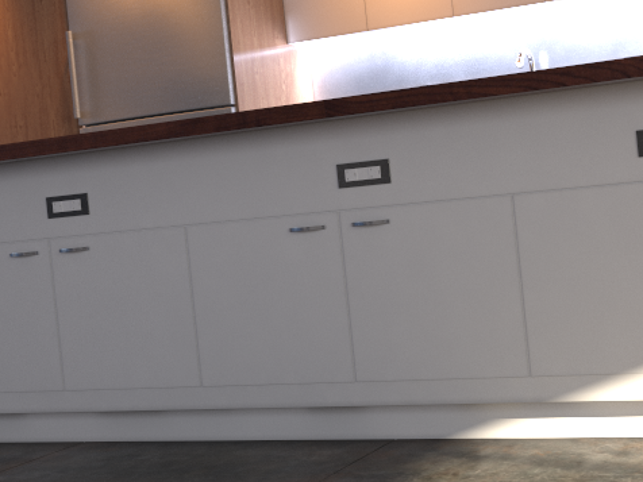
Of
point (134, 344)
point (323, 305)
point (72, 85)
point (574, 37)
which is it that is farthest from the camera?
point (72, 85)

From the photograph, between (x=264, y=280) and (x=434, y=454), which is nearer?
(x=434, y=454)

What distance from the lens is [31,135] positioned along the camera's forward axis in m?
6.60

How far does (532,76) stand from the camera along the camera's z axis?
2.93m

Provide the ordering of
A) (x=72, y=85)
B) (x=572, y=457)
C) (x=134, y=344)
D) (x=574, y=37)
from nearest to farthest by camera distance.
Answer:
1. (x=572, y=457)
2. (x=134, y=344)
3. (x=574, y=37)
4. (x=72, y=85)

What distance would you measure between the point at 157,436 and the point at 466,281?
118 cm

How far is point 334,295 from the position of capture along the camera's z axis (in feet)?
11.1

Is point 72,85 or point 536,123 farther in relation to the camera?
point 72,85

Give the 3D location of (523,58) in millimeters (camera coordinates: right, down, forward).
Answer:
(984, -890, 5751)

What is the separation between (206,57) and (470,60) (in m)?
1.37

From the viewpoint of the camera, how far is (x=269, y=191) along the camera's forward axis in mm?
3457

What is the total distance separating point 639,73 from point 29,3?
14.7ft

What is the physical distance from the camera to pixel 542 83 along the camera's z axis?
292 cm

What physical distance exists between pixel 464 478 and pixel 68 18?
14.0 ft

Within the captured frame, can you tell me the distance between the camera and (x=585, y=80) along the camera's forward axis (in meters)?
2.87

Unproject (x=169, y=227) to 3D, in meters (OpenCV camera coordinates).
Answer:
(-0.45, -0.04, 3.63)

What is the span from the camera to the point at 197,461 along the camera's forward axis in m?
3.42

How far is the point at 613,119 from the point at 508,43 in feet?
10.5

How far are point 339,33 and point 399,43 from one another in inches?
13.2

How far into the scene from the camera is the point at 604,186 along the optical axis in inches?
117

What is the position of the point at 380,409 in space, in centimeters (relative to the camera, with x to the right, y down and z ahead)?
(17, 48, 341)

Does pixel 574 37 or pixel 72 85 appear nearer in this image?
pixel 574 37

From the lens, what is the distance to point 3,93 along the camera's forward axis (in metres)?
6.67
